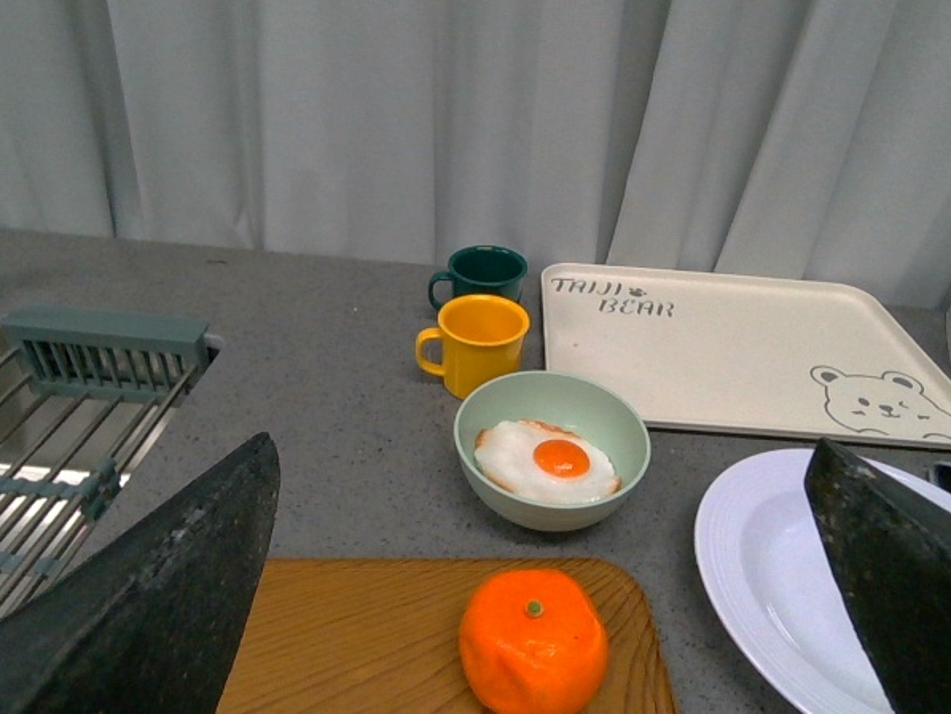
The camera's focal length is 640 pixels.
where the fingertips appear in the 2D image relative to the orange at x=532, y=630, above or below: above
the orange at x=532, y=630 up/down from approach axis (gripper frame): down 0.201 meters
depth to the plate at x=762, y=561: 0.409 meters
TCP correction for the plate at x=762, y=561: right 0.173 meters, then down 0.262 meters
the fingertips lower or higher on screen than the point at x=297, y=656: higher
